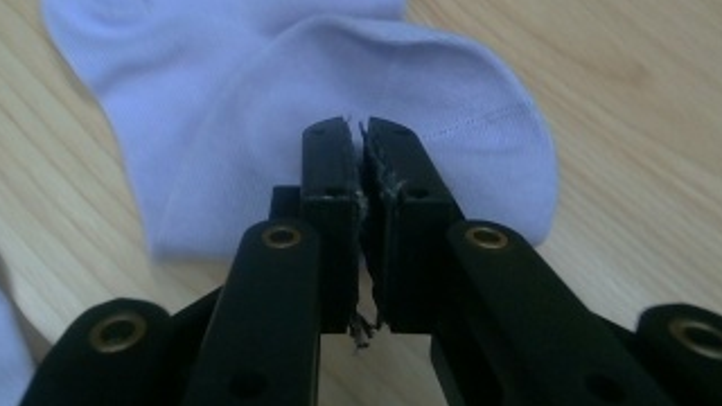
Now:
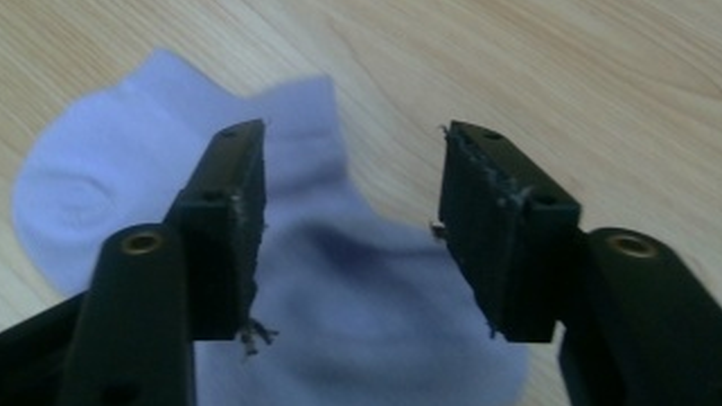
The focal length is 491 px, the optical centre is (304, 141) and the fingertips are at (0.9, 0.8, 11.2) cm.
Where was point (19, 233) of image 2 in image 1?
[47, 31]
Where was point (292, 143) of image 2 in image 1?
out of view
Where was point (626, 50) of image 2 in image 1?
out of view
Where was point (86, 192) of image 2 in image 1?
out of view
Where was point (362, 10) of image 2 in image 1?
out of view
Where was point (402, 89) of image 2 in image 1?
out of view
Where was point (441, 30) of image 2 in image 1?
out of view
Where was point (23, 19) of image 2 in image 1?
out of view
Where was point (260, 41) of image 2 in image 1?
out of view
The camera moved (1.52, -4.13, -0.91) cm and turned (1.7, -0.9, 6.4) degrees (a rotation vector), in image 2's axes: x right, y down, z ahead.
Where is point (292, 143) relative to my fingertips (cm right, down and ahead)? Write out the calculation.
In image 1: out of view, so can't triangulate
Estimated depth ≈ 15.3 cm
Right of the camera = (x - centre x) * depth / focal length = (292 - 304) * 15.3 / 491 = -0.4 cm
Down from the camera = (y - centre y) * depth / focal length = (143 - 141) * 15.3 / 491 = 0.1 cm
Offset = (right, down, depth) - fingertips = (-0.4, 0.1, 15.3) - (0.9, 0.8, 11.2) = (-1.3, -0.7, 4.1) cm
Between the fingers? no
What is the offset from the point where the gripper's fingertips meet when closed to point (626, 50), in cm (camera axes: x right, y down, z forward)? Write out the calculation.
In image 1: out of view, so can't triangulate
Estimated depth ≈ 17.1 cm
Right of the camera = (x - centre x) * depth / focal length = (626 - 304) * 17.1 / 491 = 11.2 cm
Down from the camera = (y - centre y) * depth / focal length = (50 - 141) * 17.1 / 491 = -3.2 cm
Offset = (right, down, depth) - fingertips = (11.2, -3.2, 17.1) - (0.9, 0.8, 11.2) = (10.3, -4.0, 5.9) cm
Between the fingers? no
